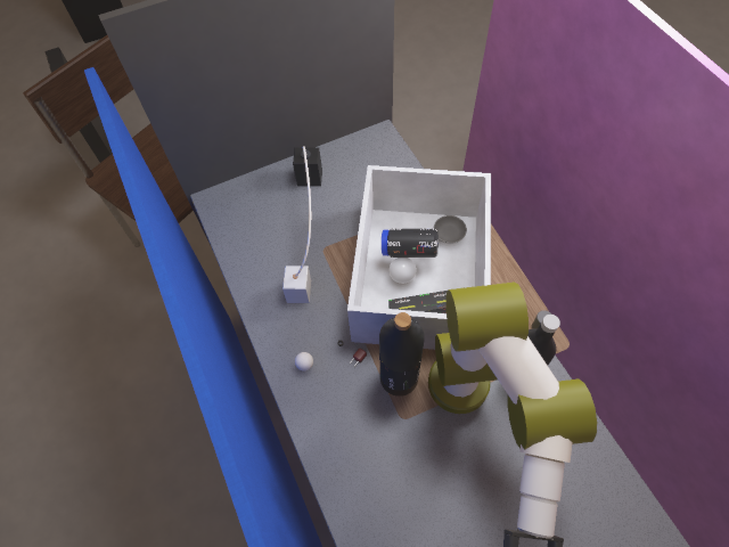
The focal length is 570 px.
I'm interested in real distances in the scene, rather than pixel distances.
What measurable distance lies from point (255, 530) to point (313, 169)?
99.9 cm

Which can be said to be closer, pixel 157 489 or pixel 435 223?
pixel 435 223

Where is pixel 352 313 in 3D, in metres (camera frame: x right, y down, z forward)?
(-0.026, 0.087, 1.223)

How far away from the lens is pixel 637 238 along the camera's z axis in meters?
1.403

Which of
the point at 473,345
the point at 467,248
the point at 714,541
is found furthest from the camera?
the point at 714,541

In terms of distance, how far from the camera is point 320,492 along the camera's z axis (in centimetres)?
119.0

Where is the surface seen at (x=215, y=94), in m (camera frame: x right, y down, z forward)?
(-0.356, -0.430, 1.365)

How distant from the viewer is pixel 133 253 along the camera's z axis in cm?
242.7

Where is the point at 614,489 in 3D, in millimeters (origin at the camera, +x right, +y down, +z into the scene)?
(516, 445, 1176)

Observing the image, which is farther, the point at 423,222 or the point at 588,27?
the point at 423,222

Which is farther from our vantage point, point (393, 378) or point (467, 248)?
point (467, 248)

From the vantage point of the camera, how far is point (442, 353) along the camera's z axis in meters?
1.102

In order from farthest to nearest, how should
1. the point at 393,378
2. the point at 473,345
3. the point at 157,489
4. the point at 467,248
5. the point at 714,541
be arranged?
the point at 157,489 → the point at 714,541 → the point at 467,248 → the point at 393,378 → the point at 473,345

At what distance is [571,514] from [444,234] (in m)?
0.713

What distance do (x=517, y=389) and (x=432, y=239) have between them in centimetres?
50.6

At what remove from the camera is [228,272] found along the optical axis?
1.463 m

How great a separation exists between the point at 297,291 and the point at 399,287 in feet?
0.834

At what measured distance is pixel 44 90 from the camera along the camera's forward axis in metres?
1.746

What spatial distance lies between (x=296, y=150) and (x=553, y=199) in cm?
76.0

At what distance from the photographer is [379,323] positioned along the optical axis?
4.092 feet

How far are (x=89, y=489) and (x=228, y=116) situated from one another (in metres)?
1.382

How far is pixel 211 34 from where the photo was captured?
123.8 centimetres

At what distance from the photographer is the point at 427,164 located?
8.604 ft
